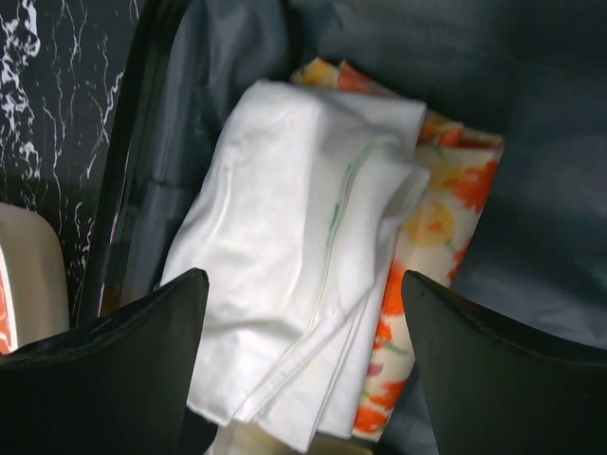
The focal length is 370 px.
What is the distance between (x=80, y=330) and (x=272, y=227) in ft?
0.530

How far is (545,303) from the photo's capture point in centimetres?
24.6

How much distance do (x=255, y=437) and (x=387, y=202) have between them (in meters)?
0.227

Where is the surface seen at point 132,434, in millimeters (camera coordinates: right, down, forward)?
(-40, 47, 85)

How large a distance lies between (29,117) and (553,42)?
1.620 feet

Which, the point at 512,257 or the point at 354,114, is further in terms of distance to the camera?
the point at 512,257

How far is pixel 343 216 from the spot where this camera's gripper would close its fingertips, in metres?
0.063

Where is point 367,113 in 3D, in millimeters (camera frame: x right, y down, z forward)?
(34, -67, 211)

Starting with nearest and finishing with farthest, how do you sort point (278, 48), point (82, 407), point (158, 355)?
point (82, 407)
point (158, 355)
point (278, 48)

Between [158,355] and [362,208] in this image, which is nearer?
[158,355]

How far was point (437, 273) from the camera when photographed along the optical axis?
220 mm

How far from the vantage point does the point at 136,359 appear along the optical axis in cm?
8.7

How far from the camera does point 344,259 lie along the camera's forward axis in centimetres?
20.6

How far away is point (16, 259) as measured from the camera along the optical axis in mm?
352

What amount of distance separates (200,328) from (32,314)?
0.337m

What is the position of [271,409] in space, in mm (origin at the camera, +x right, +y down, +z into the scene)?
(-26, 131, 272)

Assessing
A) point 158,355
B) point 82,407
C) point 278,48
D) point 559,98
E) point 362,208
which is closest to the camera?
point 82,407

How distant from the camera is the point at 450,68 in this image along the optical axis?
9.14 inches

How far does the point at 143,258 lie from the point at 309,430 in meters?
0.174

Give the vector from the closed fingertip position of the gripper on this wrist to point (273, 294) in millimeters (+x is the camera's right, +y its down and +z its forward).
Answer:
(-21, 23, 100)

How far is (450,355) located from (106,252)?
0.228 m

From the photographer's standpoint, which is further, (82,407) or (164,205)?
(164,205)

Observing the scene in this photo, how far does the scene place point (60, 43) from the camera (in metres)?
0.380

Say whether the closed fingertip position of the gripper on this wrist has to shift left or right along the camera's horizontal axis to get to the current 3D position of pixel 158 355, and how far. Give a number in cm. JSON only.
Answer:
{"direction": "left", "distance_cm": 3.8}

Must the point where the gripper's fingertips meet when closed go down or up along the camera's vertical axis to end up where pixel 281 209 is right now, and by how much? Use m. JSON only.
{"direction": "up", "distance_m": 0.033}

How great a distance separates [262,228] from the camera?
24.8cm

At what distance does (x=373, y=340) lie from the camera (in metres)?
0.239
